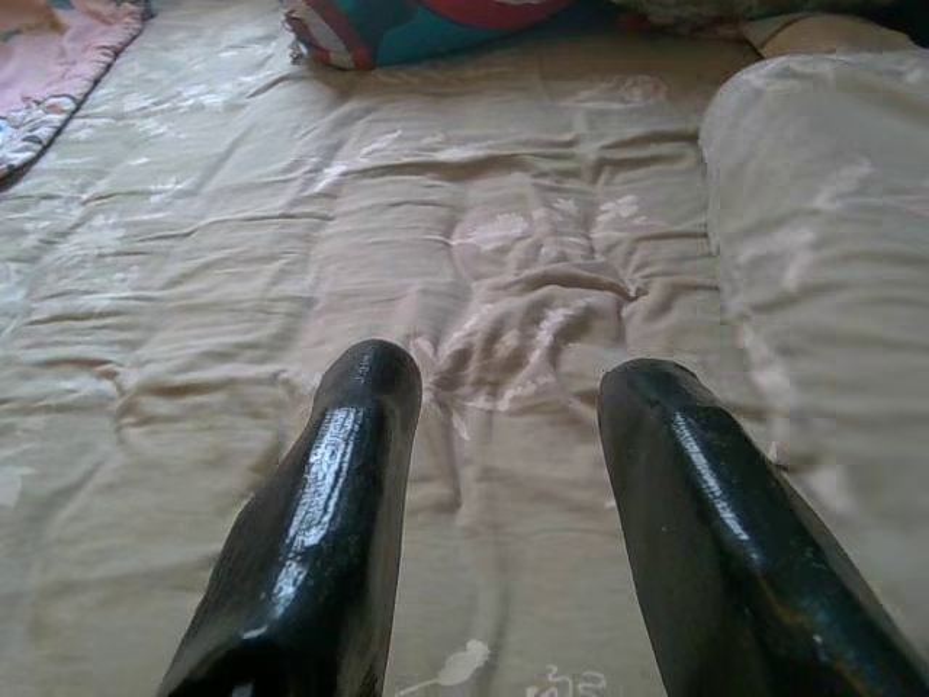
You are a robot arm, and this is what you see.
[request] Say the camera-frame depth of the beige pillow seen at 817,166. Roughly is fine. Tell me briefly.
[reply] Looks like 41 centimetres.
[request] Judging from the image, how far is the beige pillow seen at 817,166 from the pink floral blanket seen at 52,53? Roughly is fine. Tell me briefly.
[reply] I'd say 104 centimetres.
